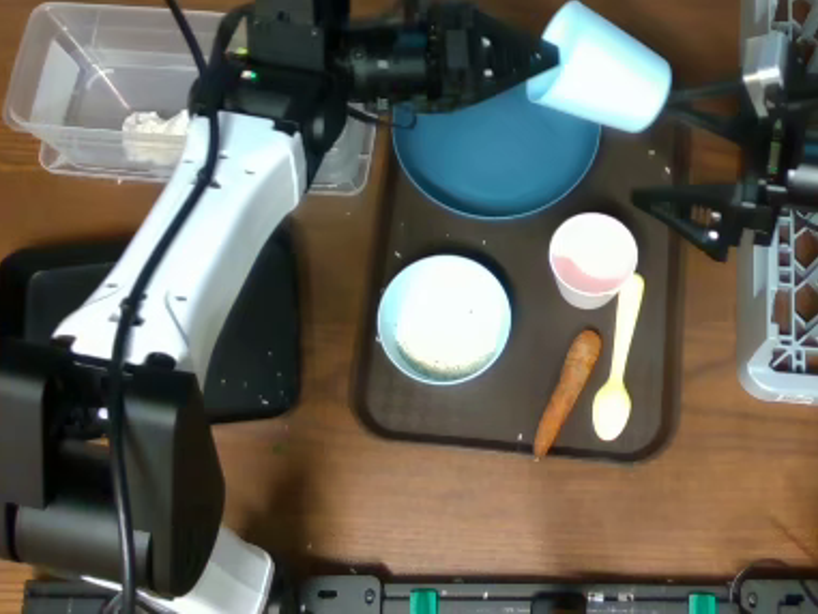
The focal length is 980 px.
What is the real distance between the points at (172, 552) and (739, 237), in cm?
39.9
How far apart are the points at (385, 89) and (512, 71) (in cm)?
9.3
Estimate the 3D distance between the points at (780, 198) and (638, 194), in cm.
9.4
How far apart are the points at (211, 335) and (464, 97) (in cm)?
25.7
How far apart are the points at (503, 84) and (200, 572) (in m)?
0.372
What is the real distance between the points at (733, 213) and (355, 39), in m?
0.274
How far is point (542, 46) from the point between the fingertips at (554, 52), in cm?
1.4
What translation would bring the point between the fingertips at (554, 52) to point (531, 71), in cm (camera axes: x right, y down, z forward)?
-1.8, 1.6, -1.3
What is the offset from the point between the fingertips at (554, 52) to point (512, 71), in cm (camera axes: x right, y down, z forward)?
-3.2, 1.7, -2.1
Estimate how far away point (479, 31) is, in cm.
67.9
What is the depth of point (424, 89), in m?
0.677
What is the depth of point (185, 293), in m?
0.476
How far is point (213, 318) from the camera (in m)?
0.505
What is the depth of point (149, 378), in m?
0.435
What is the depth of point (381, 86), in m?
0.666
